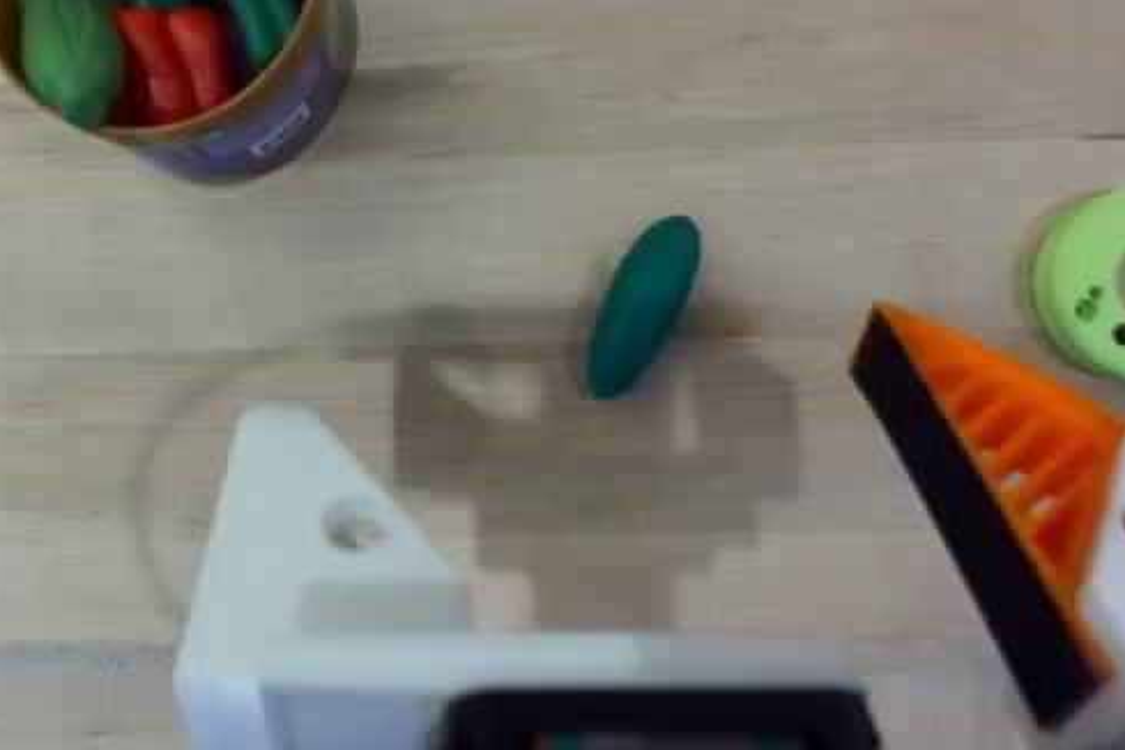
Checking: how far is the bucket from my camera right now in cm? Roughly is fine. ~35 cm
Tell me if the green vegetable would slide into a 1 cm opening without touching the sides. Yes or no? no
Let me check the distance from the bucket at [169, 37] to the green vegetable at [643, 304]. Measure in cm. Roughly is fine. ~23 cm
